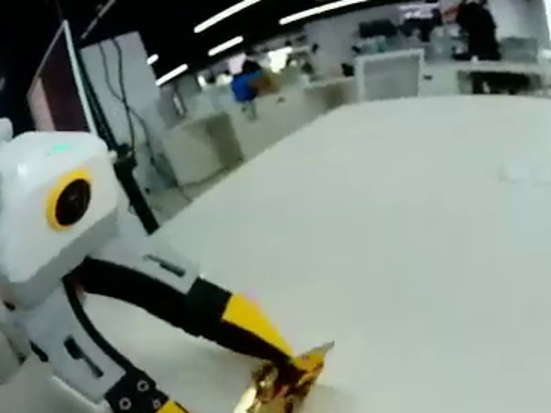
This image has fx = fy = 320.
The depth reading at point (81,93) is 38.6 cm.
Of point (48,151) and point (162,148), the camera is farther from point (162,148).
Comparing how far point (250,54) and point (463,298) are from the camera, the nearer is point (463,298).
